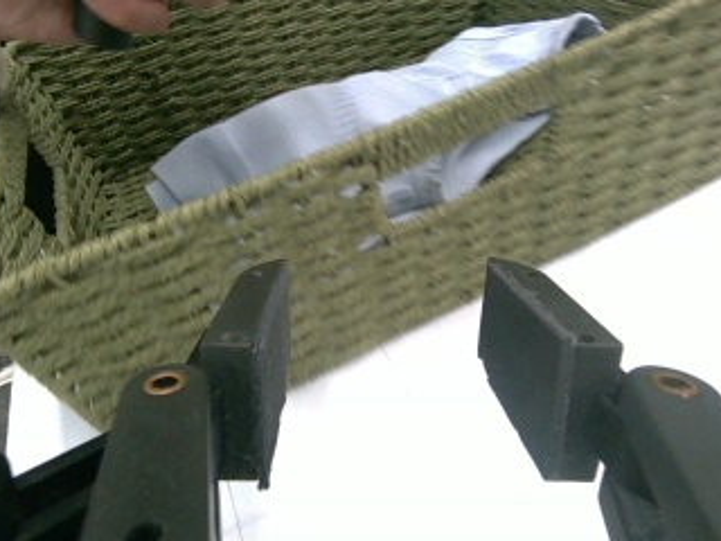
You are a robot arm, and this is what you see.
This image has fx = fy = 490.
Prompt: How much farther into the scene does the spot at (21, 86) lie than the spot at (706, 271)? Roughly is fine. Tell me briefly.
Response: Looks like 4 centimeters.

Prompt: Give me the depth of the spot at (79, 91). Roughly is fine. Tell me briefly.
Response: Depth: 34 centimeters.

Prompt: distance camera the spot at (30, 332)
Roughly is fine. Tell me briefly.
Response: I'd say 16 centimeters.

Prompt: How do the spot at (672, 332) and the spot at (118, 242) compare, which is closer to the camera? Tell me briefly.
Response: The spot at (118, 242) sits closer.

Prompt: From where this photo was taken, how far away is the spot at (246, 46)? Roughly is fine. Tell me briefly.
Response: It's 38 centimeters away.

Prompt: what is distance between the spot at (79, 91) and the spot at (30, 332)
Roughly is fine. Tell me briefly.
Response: About 25 centimeters, straight-line.

